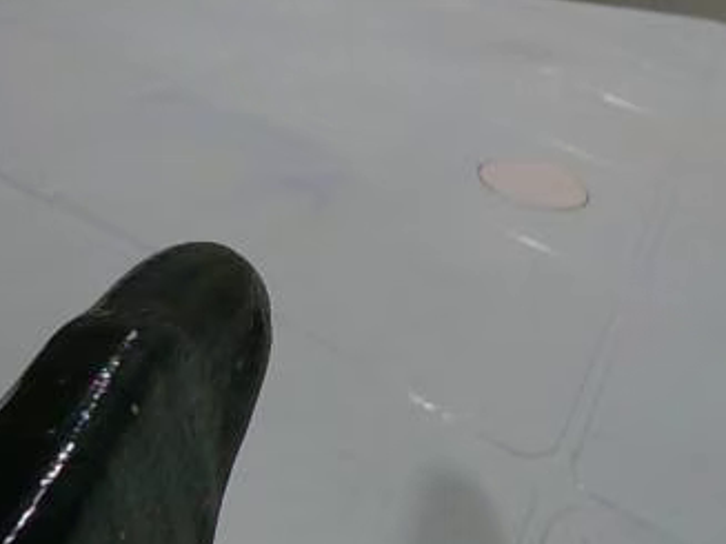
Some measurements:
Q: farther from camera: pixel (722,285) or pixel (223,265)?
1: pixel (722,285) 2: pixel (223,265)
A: 1
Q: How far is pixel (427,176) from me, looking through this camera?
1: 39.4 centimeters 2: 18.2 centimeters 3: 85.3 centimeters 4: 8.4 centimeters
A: 1
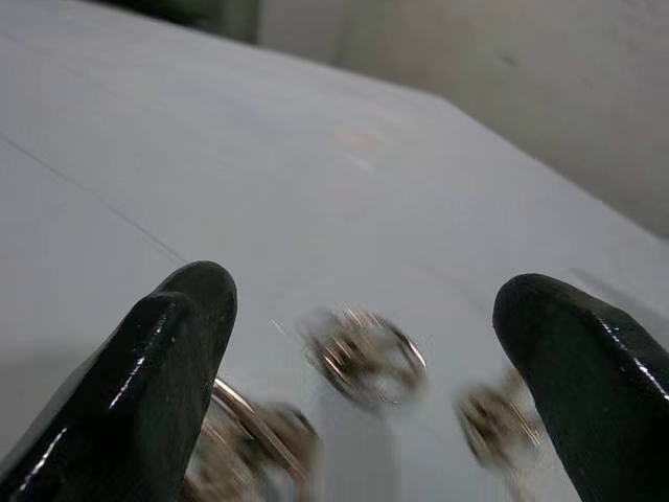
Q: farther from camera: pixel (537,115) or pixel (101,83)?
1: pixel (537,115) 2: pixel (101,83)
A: 1
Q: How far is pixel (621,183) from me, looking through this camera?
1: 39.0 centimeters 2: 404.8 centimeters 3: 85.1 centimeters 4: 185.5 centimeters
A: 3
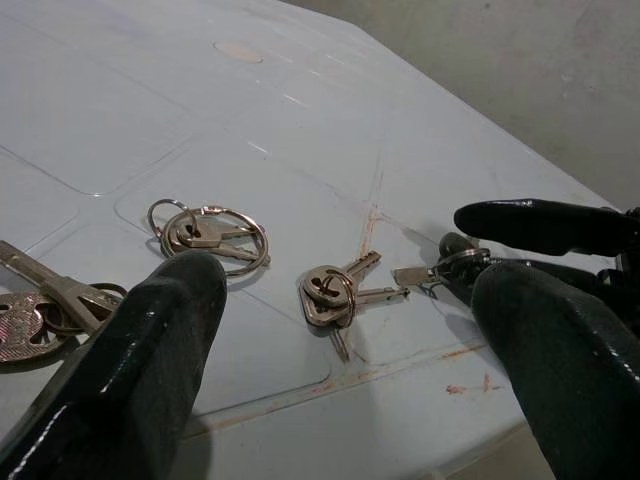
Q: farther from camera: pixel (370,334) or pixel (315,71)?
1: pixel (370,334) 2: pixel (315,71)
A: 2
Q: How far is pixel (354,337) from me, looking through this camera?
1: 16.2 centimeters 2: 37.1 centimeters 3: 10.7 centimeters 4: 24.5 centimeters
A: 1
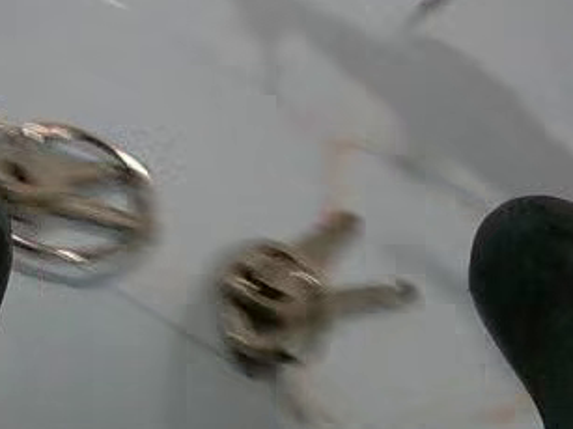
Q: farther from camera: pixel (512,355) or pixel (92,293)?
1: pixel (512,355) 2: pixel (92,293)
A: 2
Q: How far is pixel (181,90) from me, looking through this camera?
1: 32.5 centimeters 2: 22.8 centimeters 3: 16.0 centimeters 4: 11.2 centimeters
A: 2
